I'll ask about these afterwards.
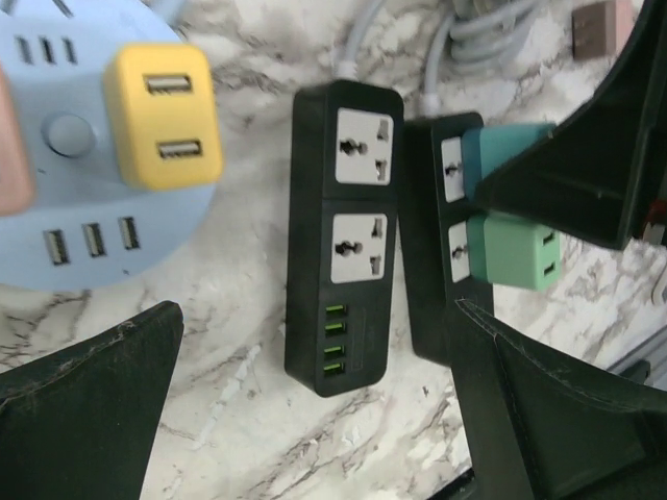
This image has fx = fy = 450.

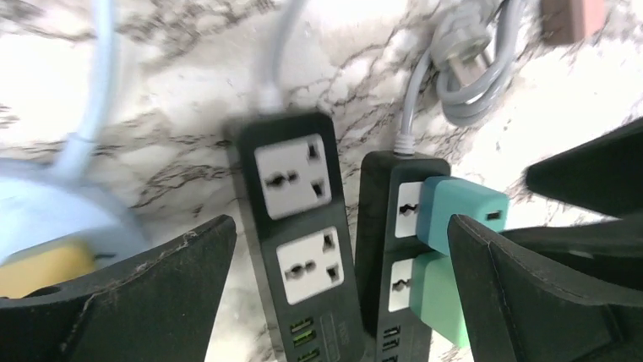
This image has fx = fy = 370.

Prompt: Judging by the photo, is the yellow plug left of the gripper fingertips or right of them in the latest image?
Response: Left.

